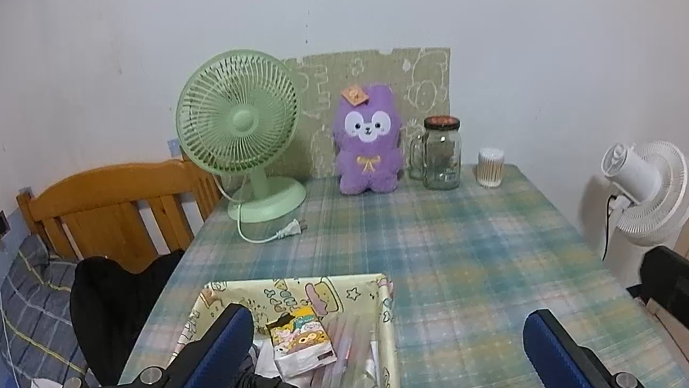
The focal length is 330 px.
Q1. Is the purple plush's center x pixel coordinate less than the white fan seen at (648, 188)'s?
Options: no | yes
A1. yes

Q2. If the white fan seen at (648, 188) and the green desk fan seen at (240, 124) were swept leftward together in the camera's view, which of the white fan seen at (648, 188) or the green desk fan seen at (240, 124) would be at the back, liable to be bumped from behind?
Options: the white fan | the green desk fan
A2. the white fan

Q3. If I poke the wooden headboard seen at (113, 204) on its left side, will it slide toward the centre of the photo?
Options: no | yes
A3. yes

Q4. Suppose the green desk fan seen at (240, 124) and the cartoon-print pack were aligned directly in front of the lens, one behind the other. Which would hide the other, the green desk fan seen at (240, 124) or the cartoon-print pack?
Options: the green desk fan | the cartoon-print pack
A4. the cartoon-print pack

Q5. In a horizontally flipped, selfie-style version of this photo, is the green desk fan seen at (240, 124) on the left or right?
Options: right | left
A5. right

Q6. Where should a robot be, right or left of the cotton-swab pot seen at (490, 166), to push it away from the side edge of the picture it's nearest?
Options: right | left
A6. right

